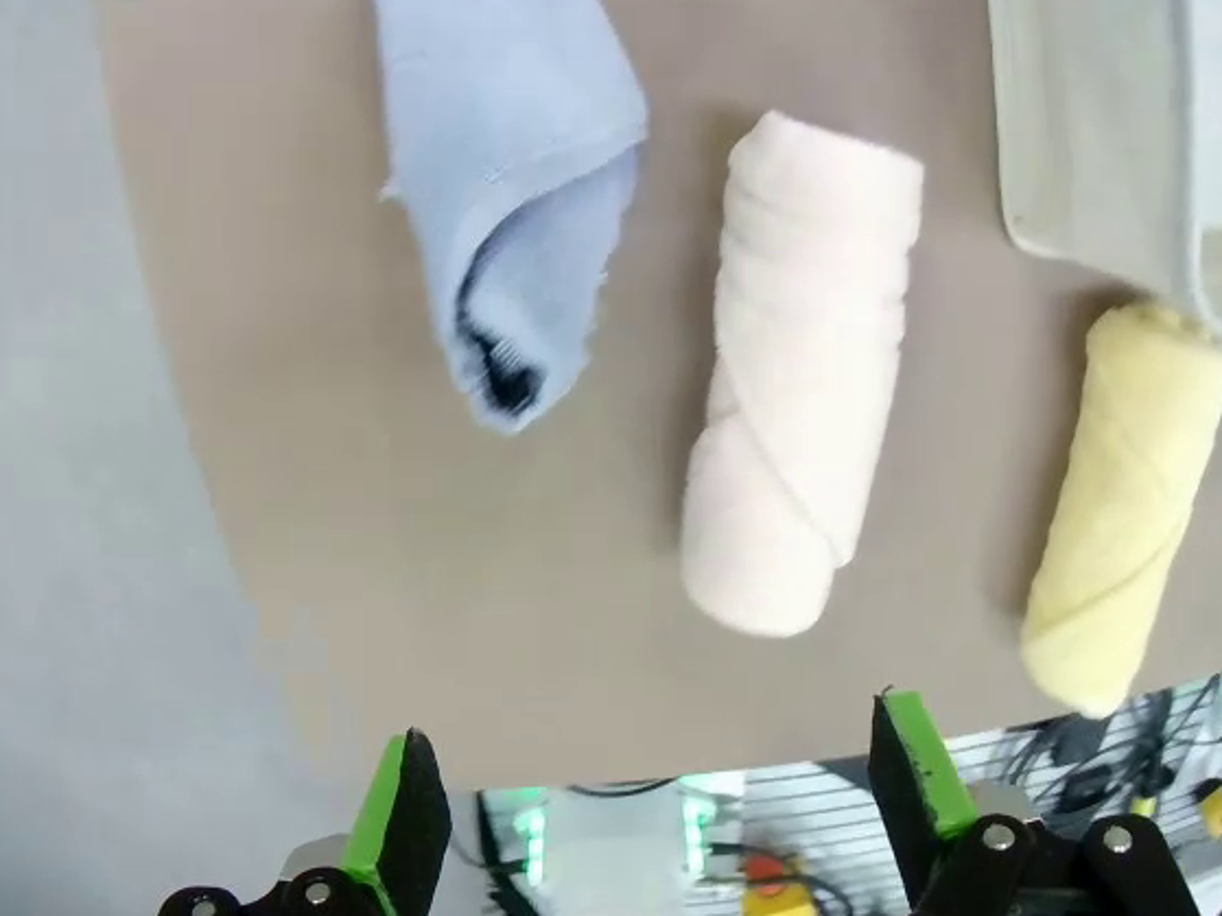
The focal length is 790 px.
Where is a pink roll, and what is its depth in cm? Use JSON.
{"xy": [823, 208], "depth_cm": 26.4}
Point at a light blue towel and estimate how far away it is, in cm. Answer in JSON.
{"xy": [512, 92], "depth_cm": 19.1}
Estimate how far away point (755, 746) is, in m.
0.494
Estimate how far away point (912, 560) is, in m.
0.423
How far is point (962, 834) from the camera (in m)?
0.092
